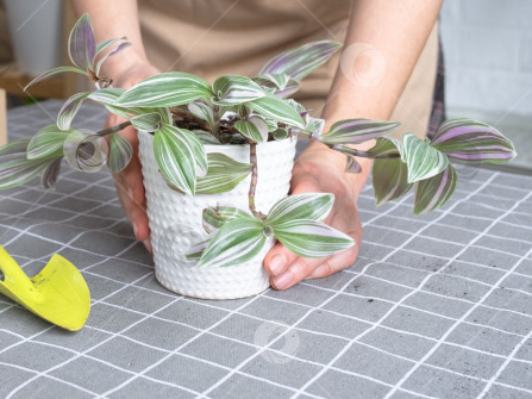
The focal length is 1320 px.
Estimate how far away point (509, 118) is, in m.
2.73
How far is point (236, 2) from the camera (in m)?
1.67
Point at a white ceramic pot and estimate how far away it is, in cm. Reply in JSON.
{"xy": [189, 225], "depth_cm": 107.3}
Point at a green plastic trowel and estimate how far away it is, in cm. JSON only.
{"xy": [36, 291], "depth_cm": 105.1}
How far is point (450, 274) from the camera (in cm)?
112.1
